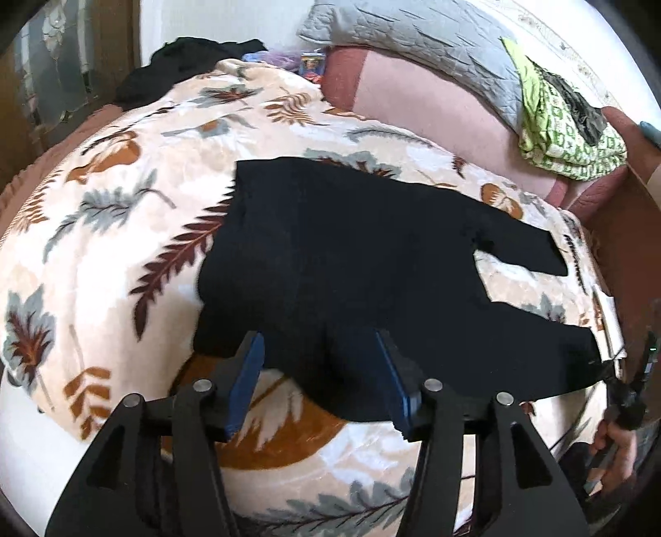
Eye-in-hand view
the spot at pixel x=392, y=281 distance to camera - 229 mm
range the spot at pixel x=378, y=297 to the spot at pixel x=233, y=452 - 171 mm
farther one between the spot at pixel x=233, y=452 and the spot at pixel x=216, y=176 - The spot at pixel x=216, y=176
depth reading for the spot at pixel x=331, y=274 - 222 mm
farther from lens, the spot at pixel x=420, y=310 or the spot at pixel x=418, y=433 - The spot at pixel x=420, y=310
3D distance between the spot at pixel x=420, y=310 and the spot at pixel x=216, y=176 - 262 mm
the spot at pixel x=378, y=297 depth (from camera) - 217 mm
